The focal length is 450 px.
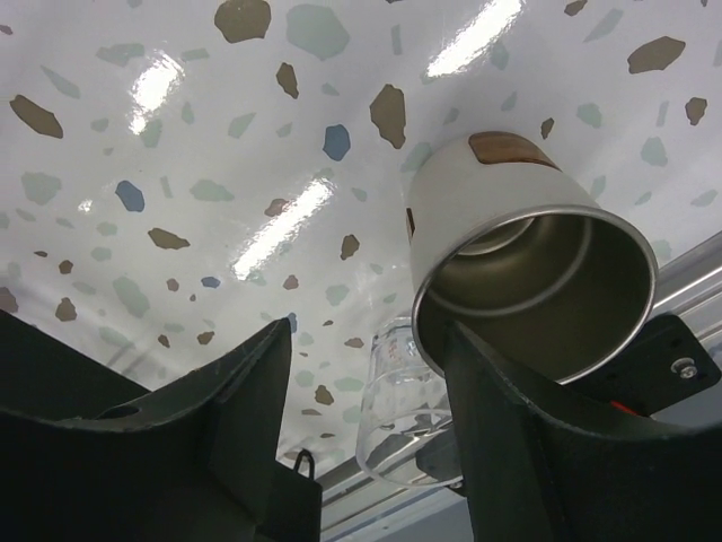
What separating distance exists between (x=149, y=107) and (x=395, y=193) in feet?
0.363

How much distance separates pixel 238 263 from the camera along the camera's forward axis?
228mm

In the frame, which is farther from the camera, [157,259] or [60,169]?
[157,259]

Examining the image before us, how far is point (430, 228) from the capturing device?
0.148m

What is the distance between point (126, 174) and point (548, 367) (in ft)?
0.643

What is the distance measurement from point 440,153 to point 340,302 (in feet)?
0.321

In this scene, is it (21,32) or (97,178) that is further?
(97,178)

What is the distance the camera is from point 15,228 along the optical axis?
0.213 metres

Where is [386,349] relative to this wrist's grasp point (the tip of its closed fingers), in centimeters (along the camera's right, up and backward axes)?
(1.0, -2.1, -9.2)

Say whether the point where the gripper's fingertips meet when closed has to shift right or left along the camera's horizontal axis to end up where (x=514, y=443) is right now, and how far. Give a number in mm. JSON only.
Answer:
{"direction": "right", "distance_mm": 26}

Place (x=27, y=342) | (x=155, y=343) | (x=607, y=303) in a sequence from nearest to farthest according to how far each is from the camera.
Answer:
(x=607, y=303), (x=27, y=342), (x=155, y=343)

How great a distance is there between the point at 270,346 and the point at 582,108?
0.530 ft

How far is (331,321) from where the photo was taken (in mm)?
253

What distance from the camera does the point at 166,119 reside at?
0.185 m

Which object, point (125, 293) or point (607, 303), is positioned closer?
point (607, 303)

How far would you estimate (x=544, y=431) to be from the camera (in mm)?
64

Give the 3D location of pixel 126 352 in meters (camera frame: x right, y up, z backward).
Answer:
(-0.146, -0.045, -0.264)

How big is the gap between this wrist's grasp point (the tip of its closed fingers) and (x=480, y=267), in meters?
0.081

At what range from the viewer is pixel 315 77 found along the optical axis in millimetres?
176

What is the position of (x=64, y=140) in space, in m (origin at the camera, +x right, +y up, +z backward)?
(-0.131, 0.059, -0.189)

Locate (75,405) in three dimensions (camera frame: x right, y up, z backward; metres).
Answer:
(-0.145, -0.063, -0.216)

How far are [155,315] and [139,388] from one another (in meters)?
0.042

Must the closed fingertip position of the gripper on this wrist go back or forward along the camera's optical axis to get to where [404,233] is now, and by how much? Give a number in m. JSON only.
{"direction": "forward", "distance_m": 0.070}

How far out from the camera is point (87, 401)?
22.1 centimetres

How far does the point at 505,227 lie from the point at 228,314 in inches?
6.10

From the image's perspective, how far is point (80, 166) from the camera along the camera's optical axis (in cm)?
19.6

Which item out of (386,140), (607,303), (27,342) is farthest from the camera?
(27,342)
